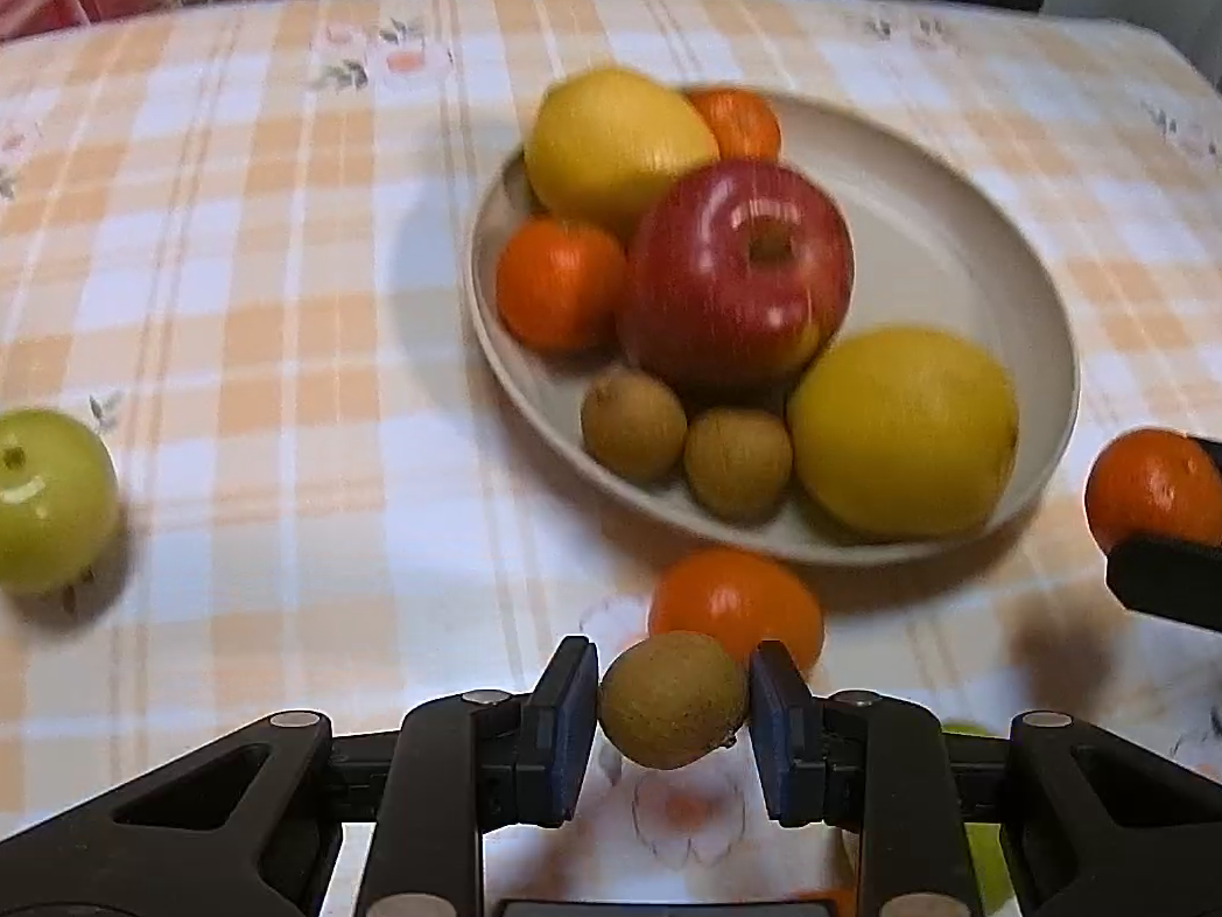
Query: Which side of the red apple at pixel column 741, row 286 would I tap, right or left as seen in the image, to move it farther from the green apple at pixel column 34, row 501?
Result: left
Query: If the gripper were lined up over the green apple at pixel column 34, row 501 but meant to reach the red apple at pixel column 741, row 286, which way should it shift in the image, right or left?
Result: right
